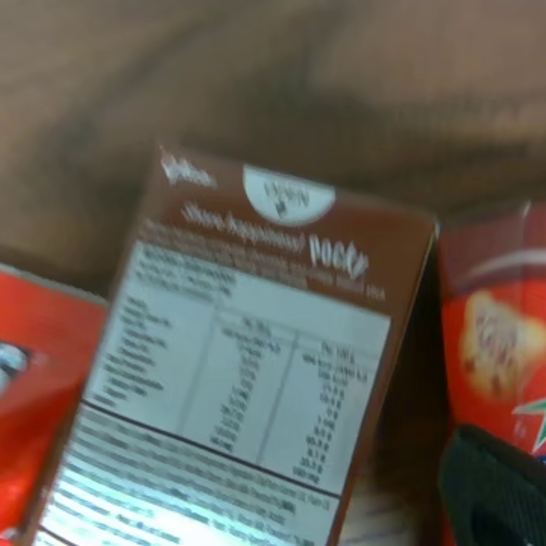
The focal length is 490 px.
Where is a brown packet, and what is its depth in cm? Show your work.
Position in the image: (273, 264)
Edge pixels: (104, 339), (375, 424)
Apparent size = sqrt((375 - 104)^2 + (424 - 339)^2) = 284 px
Actual size ≈ 7.4 cm
Distance = focal length * actual size / apparent size = 490 * 7.4 / 284 = 12.8 cm
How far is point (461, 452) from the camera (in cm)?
8.8
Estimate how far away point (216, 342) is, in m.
0.131
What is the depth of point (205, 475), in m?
0.126
